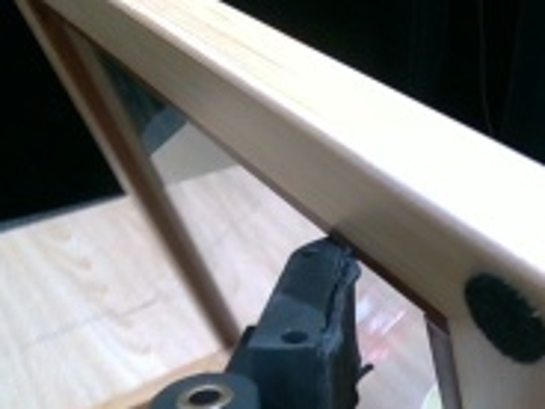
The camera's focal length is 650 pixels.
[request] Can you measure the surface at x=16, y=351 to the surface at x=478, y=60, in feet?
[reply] The distance is about 4.4 feet.
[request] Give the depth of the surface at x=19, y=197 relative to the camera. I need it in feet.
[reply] 5.0 feet.
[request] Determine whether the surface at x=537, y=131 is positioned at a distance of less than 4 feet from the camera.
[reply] No.
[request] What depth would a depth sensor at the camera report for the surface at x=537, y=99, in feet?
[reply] It's about 4.9 feet away.
